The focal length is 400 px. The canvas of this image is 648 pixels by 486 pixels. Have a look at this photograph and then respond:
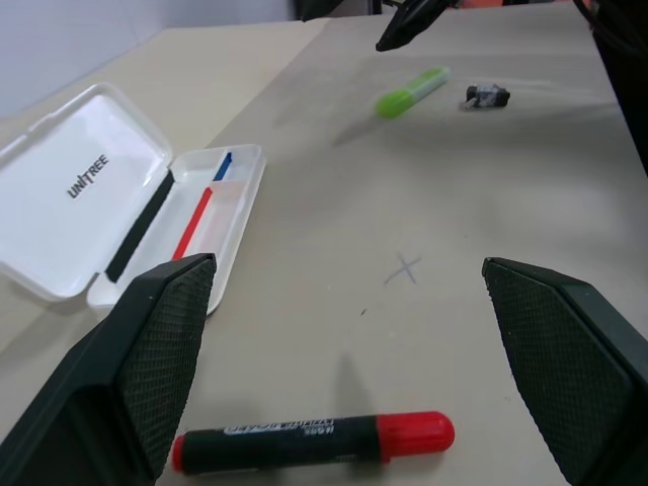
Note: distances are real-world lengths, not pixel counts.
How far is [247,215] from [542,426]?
0.253m

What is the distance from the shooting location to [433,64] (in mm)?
475

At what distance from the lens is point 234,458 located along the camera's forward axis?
0.174 meters

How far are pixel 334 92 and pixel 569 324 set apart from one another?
42.0cm

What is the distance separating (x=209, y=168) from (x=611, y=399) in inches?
13.18

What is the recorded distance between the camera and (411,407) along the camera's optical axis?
0.619 ft

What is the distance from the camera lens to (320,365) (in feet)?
0.691

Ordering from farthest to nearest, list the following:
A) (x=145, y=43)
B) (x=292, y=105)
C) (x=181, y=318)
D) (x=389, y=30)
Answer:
(x=145, y=43) > (x=292, y=105) > (x=389, y=30) > (x=181, y=318)

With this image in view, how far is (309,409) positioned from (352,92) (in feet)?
1.151

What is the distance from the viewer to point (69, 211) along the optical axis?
26.7 centimetres

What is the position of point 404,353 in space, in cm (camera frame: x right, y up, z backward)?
(4.3, -5.8, -21.0)

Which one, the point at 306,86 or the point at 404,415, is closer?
the point at 404,415

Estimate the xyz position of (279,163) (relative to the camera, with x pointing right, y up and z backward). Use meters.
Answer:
(-0.036, 0.070, -0.348)

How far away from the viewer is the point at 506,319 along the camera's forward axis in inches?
3.66

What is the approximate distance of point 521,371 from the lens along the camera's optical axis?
0.085 metres

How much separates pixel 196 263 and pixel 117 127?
0.941 feet

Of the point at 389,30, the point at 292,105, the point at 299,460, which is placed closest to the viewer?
the point at 299,460

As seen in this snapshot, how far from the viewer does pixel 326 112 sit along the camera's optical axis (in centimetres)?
41.1

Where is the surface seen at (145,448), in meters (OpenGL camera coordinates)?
(-0.029, -0.033, -0.064)

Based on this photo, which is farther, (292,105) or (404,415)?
(292,105)

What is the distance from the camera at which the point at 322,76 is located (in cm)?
48.9

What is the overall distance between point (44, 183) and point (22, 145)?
0.028 meters
